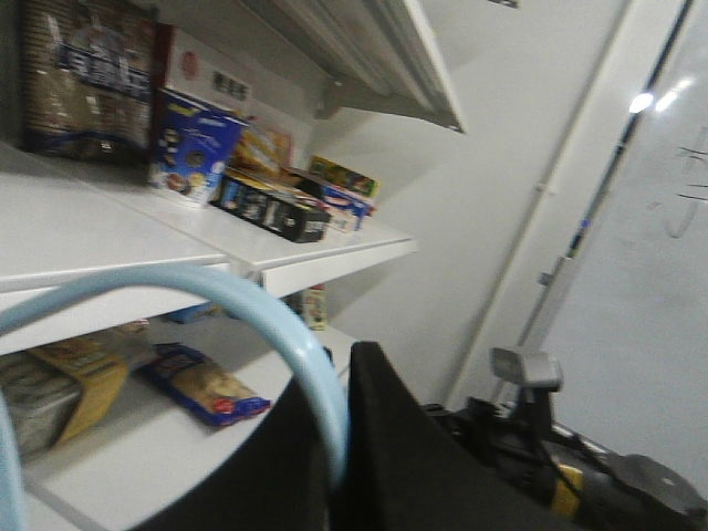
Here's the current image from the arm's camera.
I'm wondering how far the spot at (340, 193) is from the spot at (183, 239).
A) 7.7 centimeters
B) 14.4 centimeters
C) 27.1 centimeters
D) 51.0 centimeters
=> D
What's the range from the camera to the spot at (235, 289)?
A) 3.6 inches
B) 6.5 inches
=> A
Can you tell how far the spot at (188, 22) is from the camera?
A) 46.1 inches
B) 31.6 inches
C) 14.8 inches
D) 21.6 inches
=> B
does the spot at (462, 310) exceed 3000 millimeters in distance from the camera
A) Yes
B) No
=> B
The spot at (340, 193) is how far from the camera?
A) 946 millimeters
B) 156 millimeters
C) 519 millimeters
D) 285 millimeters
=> A
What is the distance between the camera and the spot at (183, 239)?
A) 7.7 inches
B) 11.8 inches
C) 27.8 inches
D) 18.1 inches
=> D
